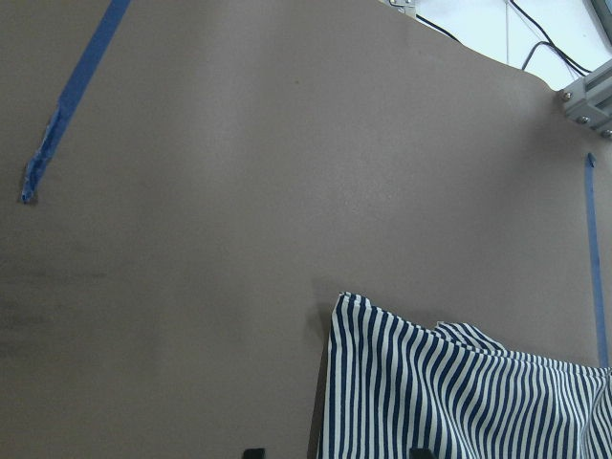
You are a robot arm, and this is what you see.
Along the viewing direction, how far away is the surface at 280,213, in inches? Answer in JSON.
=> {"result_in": 10.6}
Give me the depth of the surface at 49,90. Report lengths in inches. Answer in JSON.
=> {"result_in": 9.5}
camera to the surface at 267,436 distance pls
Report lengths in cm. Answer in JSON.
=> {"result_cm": 22.7}
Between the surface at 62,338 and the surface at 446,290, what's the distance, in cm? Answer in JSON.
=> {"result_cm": 22.7}
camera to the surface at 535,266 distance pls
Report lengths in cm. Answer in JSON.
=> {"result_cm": 33.7}
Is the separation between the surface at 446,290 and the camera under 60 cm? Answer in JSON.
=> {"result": true}
